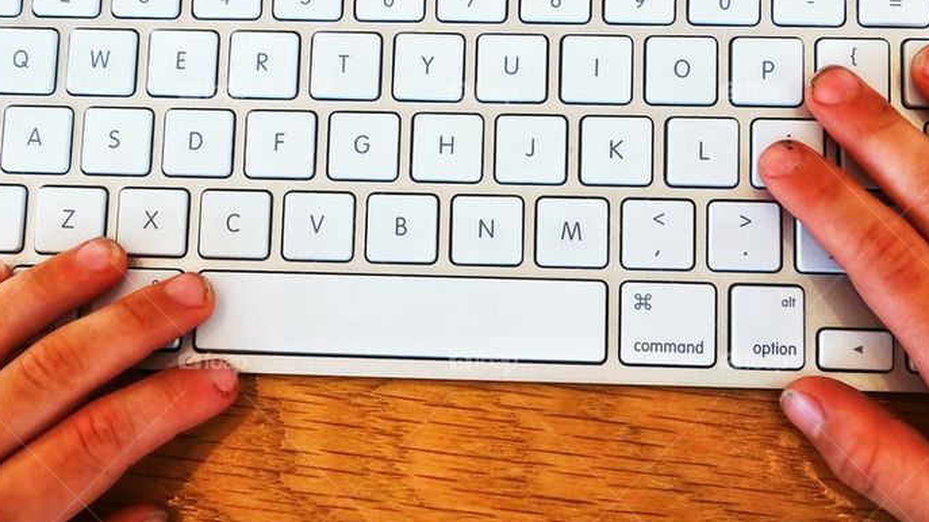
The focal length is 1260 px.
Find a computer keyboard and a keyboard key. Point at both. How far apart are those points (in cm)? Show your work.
Computer keyboard: at (427, 72), depth ≈ 28.8 cm
Keyboard key: at (407, 317), depth ≈ 28.1 cm
Difference across the image ≈ 5.6 cm
Depth difference = 28.8 - 28.1 = 0.7 cm
Total distance = √(difference across the image² + depth difference²) = √(5.6² + 0.7²) = 5.6 cm
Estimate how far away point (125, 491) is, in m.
0.290
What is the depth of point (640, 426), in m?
0.285
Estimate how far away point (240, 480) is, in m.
0.288
